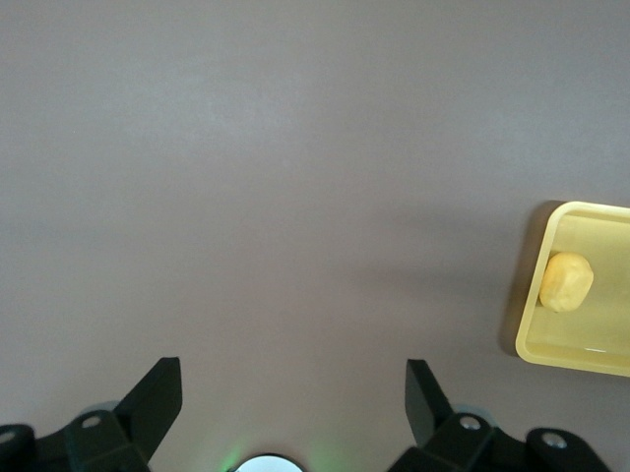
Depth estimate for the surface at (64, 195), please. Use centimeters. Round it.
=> 61cm.
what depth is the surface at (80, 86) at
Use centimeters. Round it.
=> 57cm.
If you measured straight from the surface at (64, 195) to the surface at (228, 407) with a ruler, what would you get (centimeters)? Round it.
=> 45cm.
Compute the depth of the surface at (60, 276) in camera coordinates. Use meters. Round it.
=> 0.64m.
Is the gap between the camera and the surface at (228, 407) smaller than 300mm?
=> No.
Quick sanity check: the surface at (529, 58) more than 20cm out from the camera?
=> Yes.
